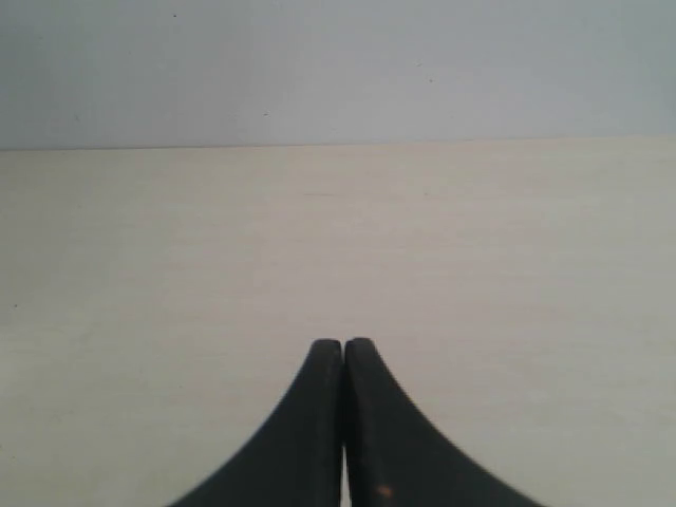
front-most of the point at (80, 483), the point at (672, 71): the point at (80, 483)
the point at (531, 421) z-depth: 317 mm
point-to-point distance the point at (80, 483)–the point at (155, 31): 505 mm
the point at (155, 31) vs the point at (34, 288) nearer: the point at (34, 288)
